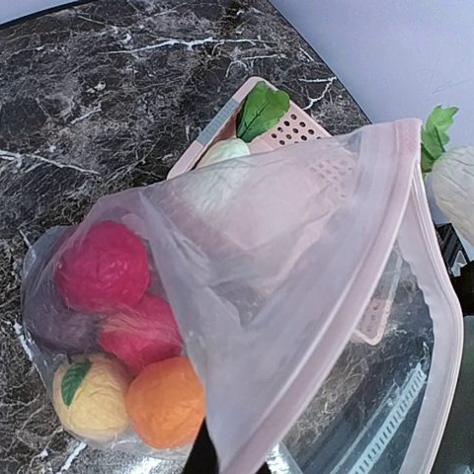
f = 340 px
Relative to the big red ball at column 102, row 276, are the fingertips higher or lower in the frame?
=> lower
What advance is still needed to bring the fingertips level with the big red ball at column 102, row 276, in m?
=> 0.133
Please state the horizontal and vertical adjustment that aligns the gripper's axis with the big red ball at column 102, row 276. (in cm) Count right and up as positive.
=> [-8.3, -2.8]
